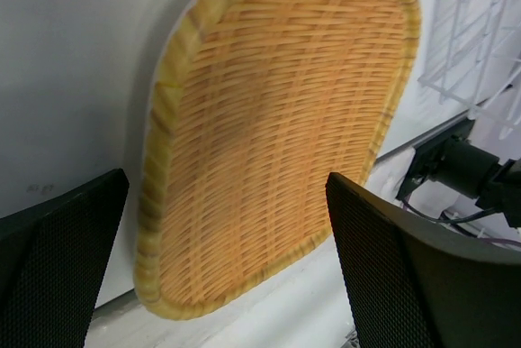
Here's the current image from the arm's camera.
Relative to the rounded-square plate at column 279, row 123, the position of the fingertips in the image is lower.
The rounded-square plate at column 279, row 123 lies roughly 2.1 in from the fingertips.
